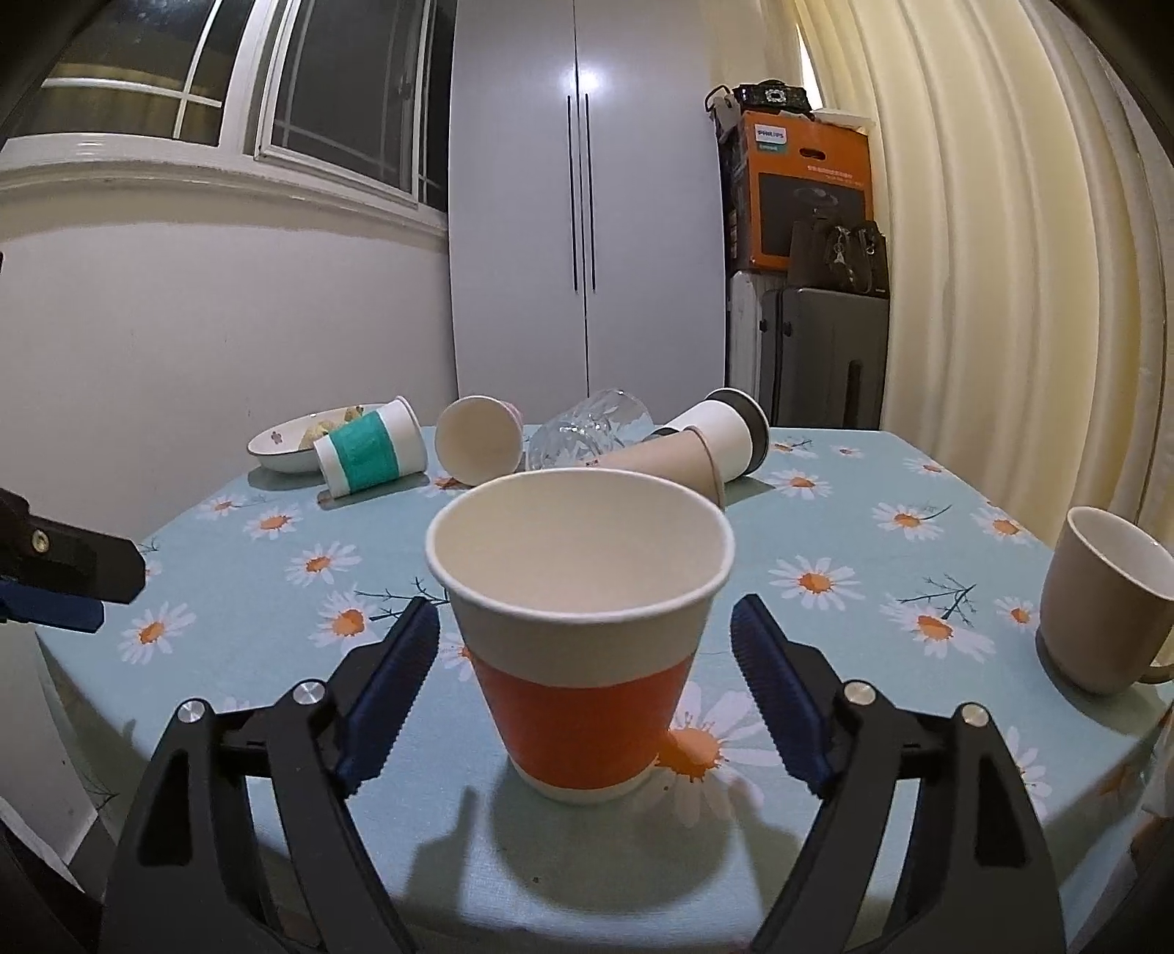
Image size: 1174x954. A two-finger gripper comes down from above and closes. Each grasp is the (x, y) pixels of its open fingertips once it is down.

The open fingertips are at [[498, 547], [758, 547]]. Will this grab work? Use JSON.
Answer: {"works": false, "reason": "slips"}

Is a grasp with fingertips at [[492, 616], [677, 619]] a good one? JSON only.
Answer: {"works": false, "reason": "too_narrow"}

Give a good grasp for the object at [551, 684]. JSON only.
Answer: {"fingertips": [[422, 620], [743, 606]]}

